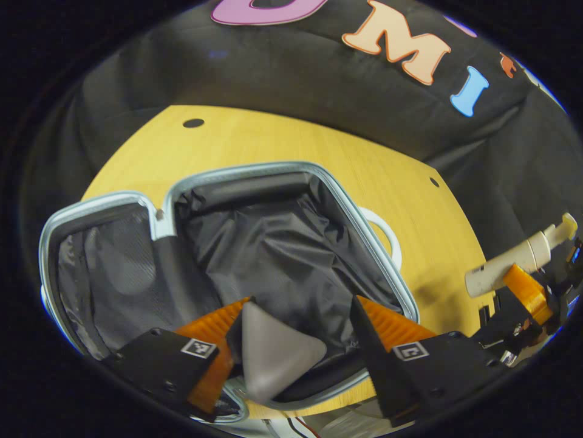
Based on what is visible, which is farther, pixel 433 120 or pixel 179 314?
pixel 433 120

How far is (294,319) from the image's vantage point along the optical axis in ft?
0.682

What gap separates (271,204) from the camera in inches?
11.47

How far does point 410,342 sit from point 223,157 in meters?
0.401

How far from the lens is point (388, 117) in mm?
484

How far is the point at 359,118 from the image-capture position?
501 millimetres

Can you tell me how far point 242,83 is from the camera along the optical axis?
0.384 metres

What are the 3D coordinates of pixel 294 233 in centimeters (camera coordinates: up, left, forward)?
(-2.4, -0.4, 27.8)

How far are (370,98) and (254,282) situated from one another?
0.593 m

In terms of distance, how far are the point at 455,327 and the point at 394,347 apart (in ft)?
1.442

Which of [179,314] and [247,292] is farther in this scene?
[247,292]

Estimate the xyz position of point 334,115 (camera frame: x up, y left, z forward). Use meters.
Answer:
(0.353, -0.123, 0.499)

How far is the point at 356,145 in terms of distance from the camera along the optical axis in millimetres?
540

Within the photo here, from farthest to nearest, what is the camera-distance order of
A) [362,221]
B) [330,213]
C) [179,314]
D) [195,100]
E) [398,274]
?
[195,100] > [330,213] > [362,221] > [398,274] > [179,314]

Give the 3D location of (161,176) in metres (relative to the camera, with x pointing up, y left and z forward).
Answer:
(0.087, 0.234, 0.283)

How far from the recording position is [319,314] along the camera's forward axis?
0.711 feet

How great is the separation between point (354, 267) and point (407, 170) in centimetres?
52.3

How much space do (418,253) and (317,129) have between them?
0.467m

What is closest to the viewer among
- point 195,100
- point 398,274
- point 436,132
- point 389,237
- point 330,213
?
point 398,274

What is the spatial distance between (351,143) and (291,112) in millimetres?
210

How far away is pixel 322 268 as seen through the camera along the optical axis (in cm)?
25.6

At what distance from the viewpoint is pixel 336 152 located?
47.1 centimetres
